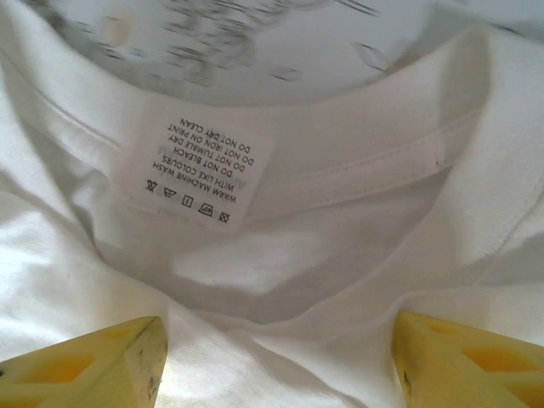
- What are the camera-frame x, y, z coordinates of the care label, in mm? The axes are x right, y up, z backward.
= (-24, 10, -102)
